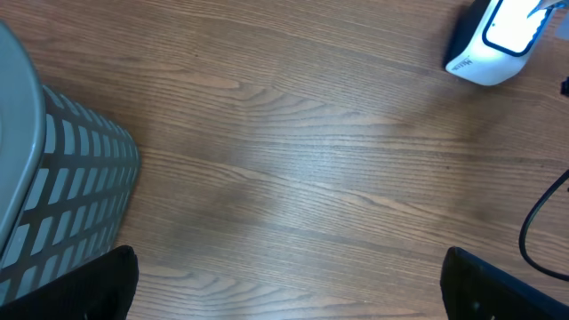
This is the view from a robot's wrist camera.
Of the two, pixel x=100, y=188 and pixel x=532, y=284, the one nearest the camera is pixel x=100, y=188.
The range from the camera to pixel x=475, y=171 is 0.461 m.
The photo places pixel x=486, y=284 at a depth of 0.071 m.
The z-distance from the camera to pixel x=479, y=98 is 0.464 m.
